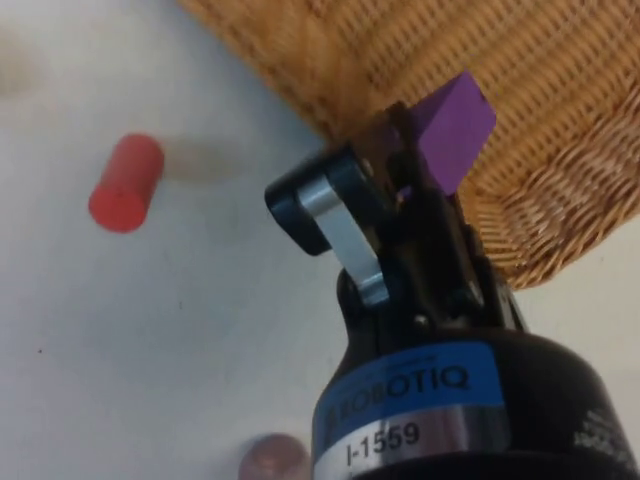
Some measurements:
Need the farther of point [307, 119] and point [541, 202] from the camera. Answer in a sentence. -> That would be point [541, 202].
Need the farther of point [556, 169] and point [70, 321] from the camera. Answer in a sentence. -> That would be point [70, 321].
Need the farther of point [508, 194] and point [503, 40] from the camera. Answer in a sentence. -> That would be point [508, 194].
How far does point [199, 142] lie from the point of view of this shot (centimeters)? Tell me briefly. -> About 36.2 centimetres.
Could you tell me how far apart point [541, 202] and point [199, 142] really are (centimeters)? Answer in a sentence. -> They're about 20.6 centimetres apart.
